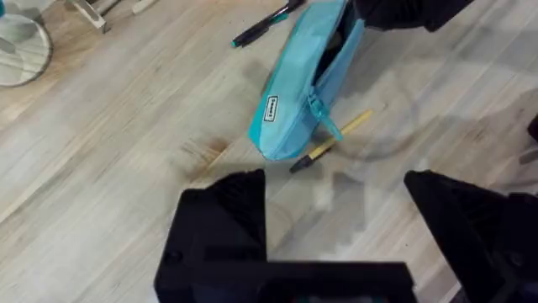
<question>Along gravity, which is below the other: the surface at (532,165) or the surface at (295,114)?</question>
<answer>The surface at (532,165)</answer>
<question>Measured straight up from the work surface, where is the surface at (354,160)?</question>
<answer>0 mm</answer>
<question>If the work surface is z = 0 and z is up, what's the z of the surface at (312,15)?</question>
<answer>85 mm</answer>
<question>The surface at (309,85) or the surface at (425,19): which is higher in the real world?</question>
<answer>The surface at (425,19)</answer>
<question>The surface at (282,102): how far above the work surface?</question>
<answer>78 mm</answer>
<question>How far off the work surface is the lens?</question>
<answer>417 mm</answer>
